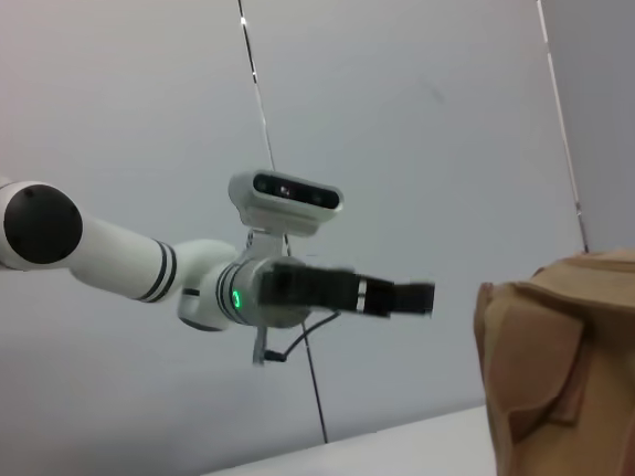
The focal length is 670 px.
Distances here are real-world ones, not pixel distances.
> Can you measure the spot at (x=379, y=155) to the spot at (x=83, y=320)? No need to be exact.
~44 cm.
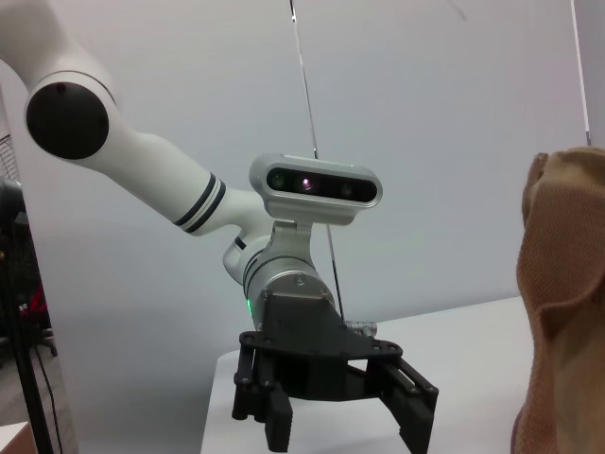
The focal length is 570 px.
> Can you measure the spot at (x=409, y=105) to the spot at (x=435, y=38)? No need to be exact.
~10 cm.
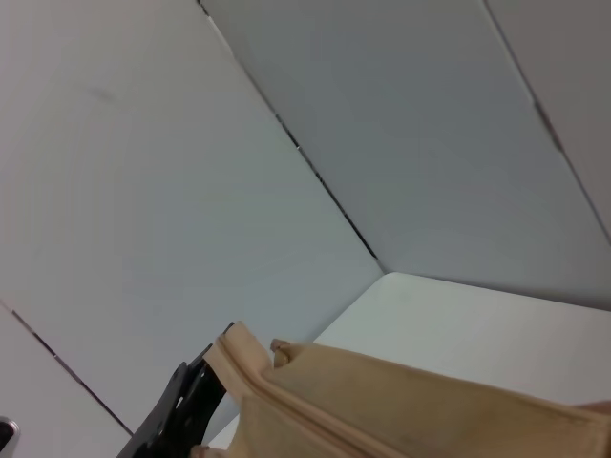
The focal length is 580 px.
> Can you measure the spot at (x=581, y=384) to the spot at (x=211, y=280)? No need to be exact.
~46 cm.
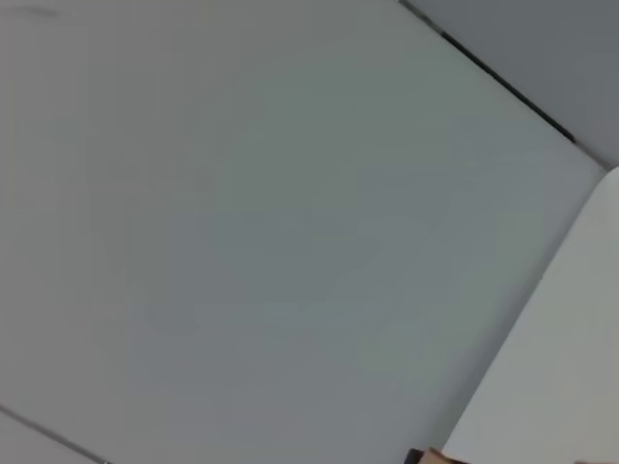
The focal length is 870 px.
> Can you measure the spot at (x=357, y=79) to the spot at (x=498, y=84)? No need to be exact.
~11 cm.
